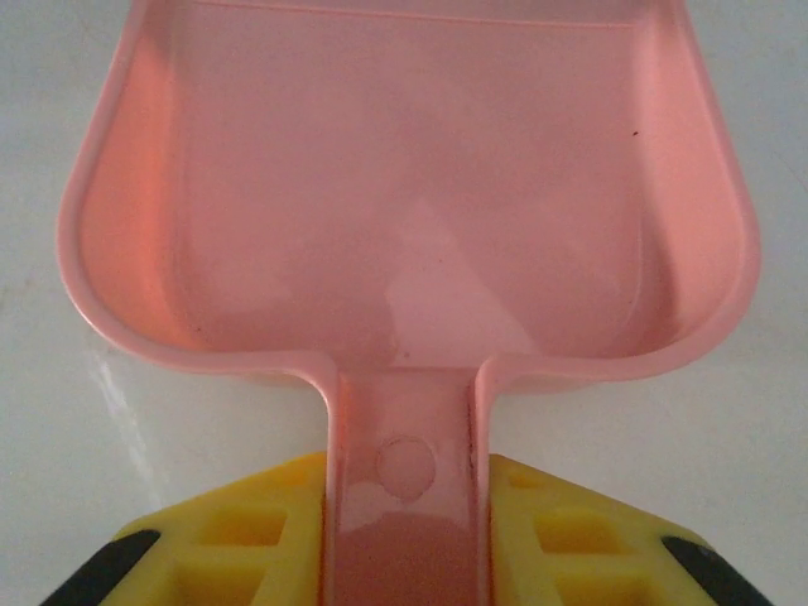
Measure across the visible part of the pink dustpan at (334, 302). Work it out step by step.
Physical span: about 12.1 cm
Endpoints: (76, 302), (748, 302)
Span in the image = 748 - 76 = 672 px
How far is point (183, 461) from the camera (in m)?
0.12
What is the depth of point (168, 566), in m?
0.06
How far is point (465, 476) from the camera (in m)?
0.08
